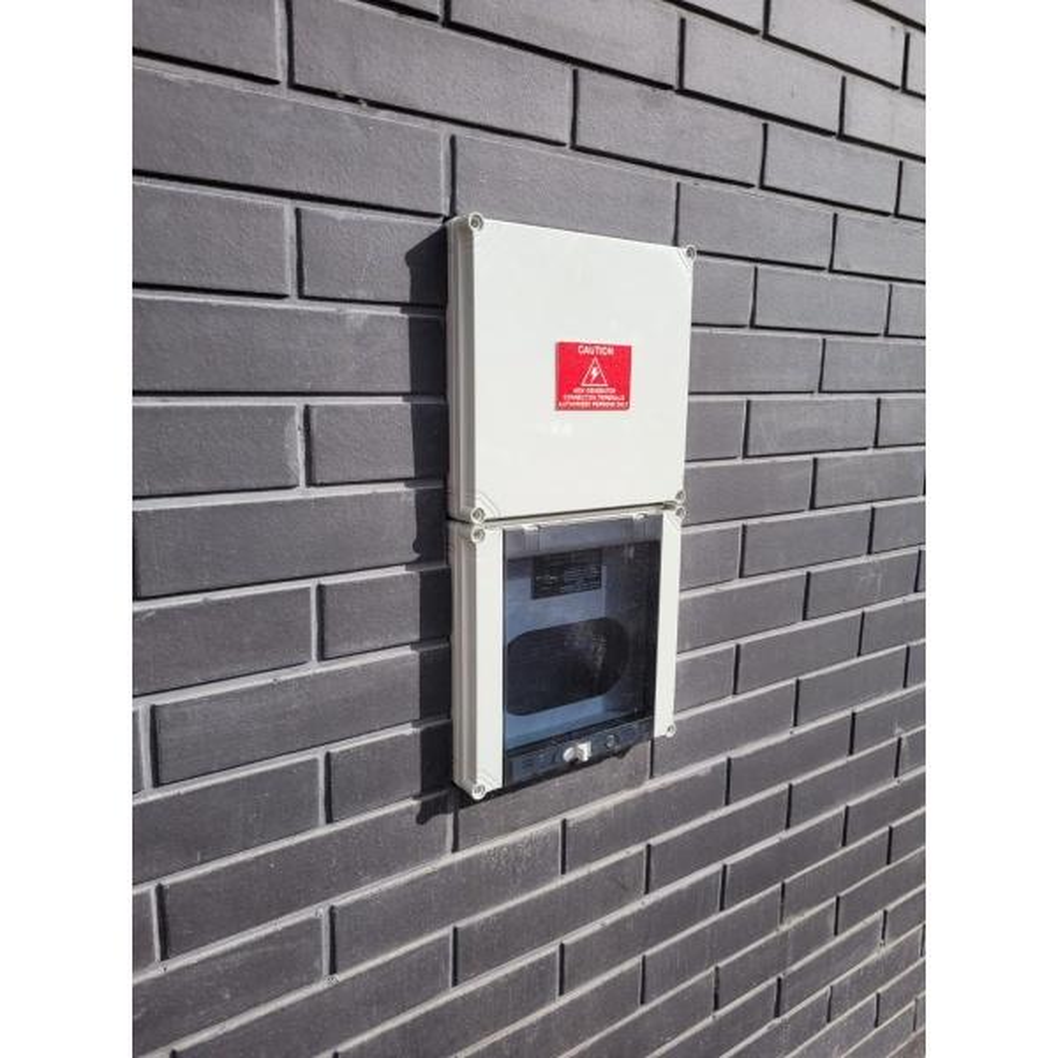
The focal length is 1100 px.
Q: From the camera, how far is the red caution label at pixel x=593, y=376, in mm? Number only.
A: 1082
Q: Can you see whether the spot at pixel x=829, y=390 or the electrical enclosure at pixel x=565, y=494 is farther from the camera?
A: spot at pixel x=829, y=390
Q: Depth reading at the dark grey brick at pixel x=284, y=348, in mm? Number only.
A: 959
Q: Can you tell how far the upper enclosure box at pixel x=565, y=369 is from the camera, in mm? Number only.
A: 1060
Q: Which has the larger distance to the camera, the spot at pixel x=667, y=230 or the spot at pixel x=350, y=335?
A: spot at pixel x=667, y=230
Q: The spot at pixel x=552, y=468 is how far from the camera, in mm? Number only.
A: 1070
